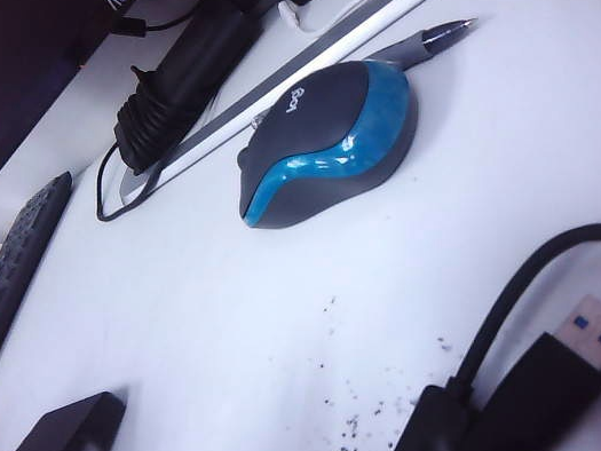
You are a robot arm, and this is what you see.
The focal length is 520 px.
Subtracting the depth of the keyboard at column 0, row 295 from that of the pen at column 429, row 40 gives -317 mm.
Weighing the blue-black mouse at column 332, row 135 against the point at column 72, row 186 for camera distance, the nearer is the blue-black mouse at column 332, row 135.
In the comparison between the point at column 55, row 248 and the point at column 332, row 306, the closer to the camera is the point at column 332, row 306.
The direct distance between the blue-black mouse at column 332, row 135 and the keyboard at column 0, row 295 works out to 469 mm.
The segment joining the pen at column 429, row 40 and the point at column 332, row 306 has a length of 114 mm.
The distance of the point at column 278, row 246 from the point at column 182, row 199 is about 136 mm.
